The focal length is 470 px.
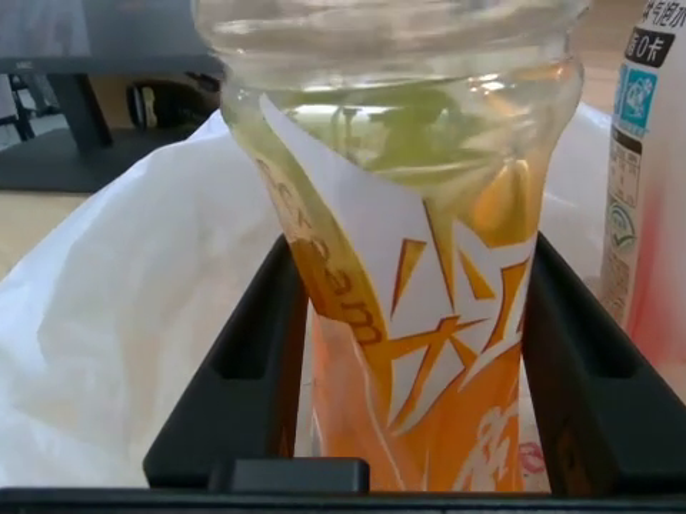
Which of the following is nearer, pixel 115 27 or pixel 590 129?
pixel 590 129

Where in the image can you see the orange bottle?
(413, 286)

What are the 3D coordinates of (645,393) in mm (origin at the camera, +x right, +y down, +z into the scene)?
(49, 22, 73)

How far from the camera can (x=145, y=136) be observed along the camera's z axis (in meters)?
0.61

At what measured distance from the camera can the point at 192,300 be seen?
7.55 inches

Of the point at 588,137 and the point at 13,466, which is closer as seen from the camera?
the point at 13,466

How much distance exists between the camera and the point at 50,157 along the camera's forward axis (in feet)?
1.86

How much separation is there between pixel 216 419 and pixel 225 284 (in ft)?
0.45

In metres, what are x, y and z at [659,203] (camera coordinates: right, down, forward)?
(0.075, -0.013, 0.104)

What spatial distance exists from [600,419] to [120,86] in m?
0.72

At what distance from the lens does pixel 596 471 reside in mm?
68

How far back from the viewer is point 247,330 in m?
0.09

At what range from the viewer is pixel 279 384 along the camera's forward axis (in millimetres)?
81

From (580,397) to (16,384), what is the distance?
140mm

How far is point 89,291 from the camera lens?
0.494 feet

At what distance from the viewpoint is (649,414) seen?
6.9 centimetres

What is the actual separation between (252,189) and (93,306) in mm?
75

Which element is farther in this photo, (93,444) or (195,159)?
(195,159)
